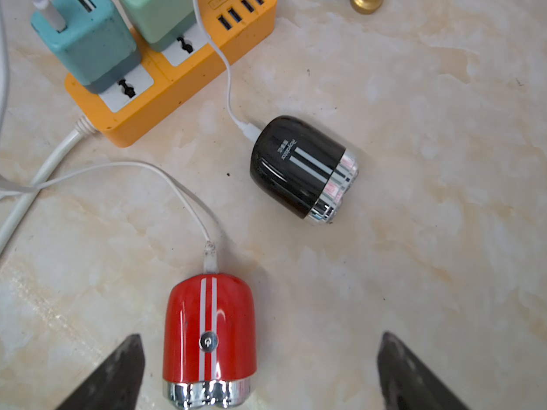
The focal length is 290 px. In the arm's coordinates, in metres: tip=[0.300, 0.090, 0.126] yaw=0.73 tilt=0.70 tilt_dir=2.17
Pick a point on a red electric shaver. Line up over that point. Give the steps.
Red electric shaver: at (210, 332)
Spot straight below the gripper: (247, 310)
Gap right in the picture ≈ -0.022 m
Gap up in the picture ≈ -0.011 m
Picture right, in the arm's axes = (cos(yaw), sin(yaw)) = (cos(0.73), sin(0.73)) = (0.745, 0.667)
Picture up, in the arm's axes = (-sin(yaw), cos(yaw)) = (-0.667, 0.745)
Move = gap right · picture right + gap up · picture up = -0.022 · (0.745, 0.667) + (-0.011) · (-0.667, 0.745) = (-0.009, -0.023) m
New position = tip + move = (0.300, 0.090) + (-0.009, -0.023) = (0.291, 0.067) m
Length of the move = √((-0.009)² + (-0.023)²) = 0.025 m
Lined up to begin with (within 0.02 m)? 0.025 ≥ 0.02, so no
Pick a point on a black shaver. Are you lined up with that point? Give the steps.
Black shaver: at (298, 164)
Spot straight below the gripper: (247, 310)
Gap right in the picture ≈ 0.032 m
Gap up in the picture ≈ 0.087 m
Picture right, in the arm's axes = (cos(yaw), sin(yaw)) = (cos(0.73), sin(0.73)) = (0.745, 0.667)
Picture up, in the arm's axes = (-sin(yaw), cos(yaw)) = (-0.667, 0.745)
Move = gap right · picture right + gap up · picture up = 0.032 · (0.745, 0.667) + 0.087 · (-0.667, 0.745) = (-0.034, 0.086) m
New position = tip + move = (0.300, 0.090) + (-0.034, 0.086) = (0.266, 0.176) m
Length of the move = √((-0.034)² + 0.086²) = 0.092 m
Lined up (within 0.02 m)? 0.092 ≥ 0.02, so no
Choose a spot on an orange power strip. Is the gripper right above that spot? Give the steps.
Orange power strip: at (178, 95)
Spot straight below the gripper: (247, 310)
Gap right in the picture ≈ -0.054 m
Gap up in the picture ≈ 0.139 m
Picture right, in the arm's axes = (cos(yaw), sin(yaw)) = (cos(0.73), sin(0.73)) = (0.745, 0.667)
Picture up, in the arm's axes = (-sin(yaw), cos(yaw)) = (-0.667, 0.745)
Move = gap right · picture right + gap up · picture up = -0.054 · (0.745, 0.667) + 0.139 · (-0.667, 0.745) = (-0.133, 0.068) m
New position = tip + move = (0.300, 0.090) + (-0.133, 0.068) = (0.167, 0.158) m
Length of the move = √((-0.133)² + 0.068²) = 0.149 m
Lined up (within 0.02 m)? 0.149 ≥ 0.02, so no
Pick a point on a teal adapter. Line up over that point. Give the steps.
Teal adapter: at (82, 36)
Spot straight below the gripper: (247, 310)
Gap right in the picture ≈ -0.092 m
Gap up in the picture ≈ 0.134 m
Picture right, in the arm's axes = (cos(yaw), sin(yaw)) = (cos(0.73), sin(0.73)) = (0.745, 0.667)
Picture up, in the arm's axes = (-sin(yaw), cos(yaw)) = (-0.667, 0.745)
Move = gap right · picture right + gap up · picture up = -0.092 · (0.745, 0.667) + 0.134 · (-0.667, 0.745) = (-0.158, 0.038) m
New position = tip + move = (0.300, 0.090) + (-0.158, 0.038) = (0.142, 0.128) m
Length of the move = √((-0.158)² + 0.038²) = 0.163 m
Lined up to begin with (within 0.02 m)? 0.163 ≥ 0.02, so no
